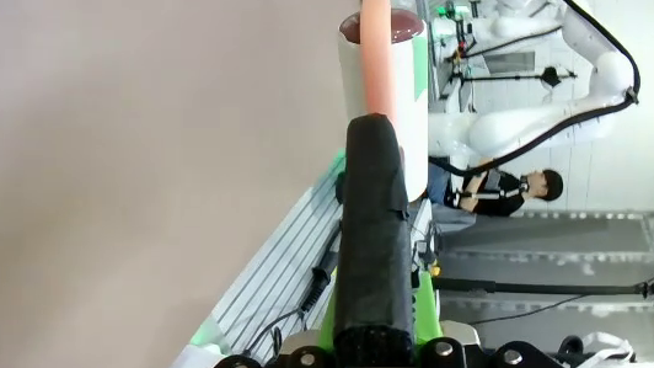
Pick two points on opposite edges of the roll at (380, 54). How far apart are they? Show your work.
Physical span ~ 1.2 cm
Edge pixels: (362, 55), (392, 54)
Span in pixels = sqrt((392 - 362)**2 + (55 - 54)**2) = 30 px
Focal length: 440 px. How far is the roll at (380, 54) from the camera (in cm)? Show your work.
Depth = focal length * physical span / span in pixels = 440 * 1.2 / 30 = 17.6 cm
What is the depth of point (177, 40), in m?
0.34
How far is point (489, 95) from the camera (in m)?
3.49
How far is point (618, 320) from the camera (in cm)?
315.3
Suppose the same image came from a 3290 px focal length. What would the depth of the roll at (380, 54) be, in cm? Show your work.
Depth = focal length * physical span / span in pixels = 3290 * 1.2 / 30 = 131.6 cm
